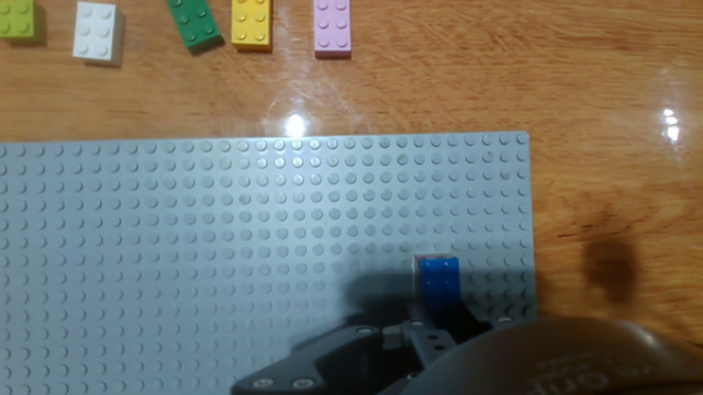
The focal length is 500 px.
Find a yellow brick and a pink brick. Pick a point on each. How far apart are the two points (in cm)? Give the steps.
Yellow brick: pixel (252, 25), depth ≈ 21.7 cm
Pink brick: pixel (333, 26), depth ≈ 21.9 cm
Offset across the image ≈ 3.5 cm
Depth offset = 21.9 - 21.7 = 0.2 cm
Distance = sqrt(offset across the image^2 + depth offset^2) = sqrt(3.5^2 + 0.2^2) = 3.5 cm
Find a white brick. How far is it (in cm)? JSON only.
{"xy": [96, 31], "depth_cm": 21.3}
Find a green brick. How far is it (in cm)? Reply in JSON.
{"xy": [194, 25], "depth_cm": 21.6}
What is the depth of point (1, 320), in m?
0.214
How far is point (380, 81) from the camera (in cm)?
23.1
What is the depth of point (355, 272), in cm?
22.6
